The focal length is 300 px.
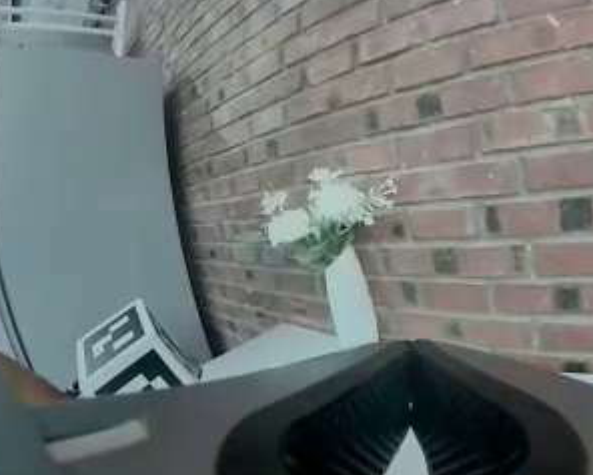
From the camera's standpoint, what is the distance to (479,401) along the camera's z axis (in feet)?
0.216

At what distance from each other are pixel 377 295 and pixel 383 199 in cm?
17.8

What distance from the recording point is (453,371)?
7.9 centimetres

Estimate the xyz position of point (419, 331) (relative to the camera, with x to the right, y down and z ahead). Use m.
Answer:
(0.198, 0.166, 0.480)

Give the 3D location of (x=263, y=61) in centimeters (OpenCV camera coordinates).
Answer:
(-9.2, -37.1, 62.0)

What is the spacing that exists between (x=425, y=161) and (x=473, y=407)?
1.280 feet

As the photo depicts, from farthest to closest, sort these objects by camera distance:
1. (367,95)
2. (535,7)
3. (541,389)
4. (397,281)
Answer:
(397,281)
(367,95)
(535,7)
(541,389)

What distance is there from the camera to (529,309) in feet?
1.081

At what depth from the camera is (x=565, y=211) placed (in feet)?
0.875

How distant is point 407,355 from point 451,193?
1.134ft

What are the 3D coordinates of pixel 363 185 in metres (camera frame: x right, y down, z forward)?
(0.108, -0.086, 0.492)

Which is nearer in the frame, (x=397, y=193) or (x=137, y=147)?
(x=397, y=193)

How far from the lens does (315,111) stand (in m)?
0.536

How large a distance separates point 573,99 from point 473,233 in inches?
8.87

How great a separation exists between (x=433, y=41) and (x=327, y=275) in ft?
1.324

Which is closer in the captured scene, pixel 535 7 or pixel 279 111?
pixel 535 7

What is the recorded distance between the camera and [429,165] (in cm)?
39.5

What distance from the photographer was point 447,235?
39.9 centimetres

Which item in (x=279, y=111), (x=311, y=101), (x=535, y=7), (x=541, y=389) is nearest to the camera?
(x=541, y=389)

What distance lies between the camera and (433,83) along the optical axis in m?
0.360

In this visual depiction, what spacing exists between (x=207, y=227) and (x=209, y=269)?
0.461 feet

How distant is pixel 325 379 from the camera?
0.086 meters

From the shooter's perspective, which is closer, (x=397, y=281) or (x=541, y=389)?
(x=541, y=389)
